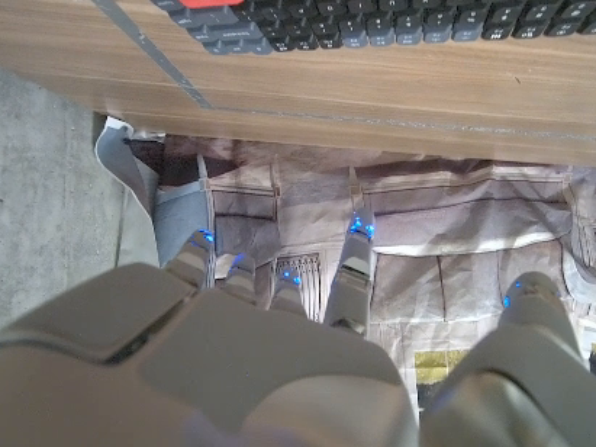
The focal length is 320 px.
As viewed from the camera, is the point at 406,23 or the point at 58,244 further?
the point at 58,244

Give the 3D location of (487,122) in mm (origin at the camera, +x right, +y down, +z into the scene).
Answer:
(286, -140, 469)

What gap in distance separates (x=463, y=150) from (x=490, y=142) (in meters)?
0.089

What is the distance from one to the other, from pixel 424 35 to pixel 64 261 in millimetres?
636

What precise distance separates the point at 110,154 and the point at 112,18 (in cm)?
46.9

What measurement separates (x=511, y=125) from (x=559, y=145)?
19.4 centimetres

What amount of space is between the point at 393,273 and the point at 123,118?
0.653 m

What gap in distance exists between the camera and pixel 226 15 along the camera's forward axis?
0.222 meters

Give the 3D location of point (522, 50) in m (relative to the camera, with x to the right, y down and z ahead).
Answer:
(0.191, -0.135, 0.263)

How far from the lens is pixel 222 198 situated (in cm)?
78.2

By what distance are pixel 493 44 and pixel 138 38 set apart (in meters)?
0.313

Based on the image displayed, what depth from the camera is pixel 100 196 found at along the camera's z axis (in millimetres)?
682

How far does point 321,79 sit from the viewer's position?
36.6 cm

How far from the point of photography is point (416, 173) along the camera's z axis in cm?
75.8

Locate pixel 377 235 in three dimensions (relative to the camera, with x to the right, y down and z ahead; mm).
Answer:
(188, 27, 739)

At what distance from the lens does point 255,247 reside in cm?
77.3

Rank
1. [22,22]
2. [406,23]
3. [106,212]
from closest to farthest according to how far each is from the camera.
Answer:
[406,23] → [22,22] → [106,212]

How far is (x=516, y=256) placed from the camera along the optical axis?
778mm

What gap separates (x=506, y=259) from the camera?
78.0 centimetres

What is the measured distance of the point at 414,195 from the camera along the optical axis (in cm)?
74.5

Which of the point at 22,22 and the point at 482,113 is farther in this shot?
the point at 482,113

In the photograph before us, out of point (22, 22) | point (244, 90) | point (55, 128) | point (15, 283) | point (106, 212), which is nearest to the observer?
point (22, 22)

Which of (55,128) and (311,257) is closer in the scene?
(55,128)
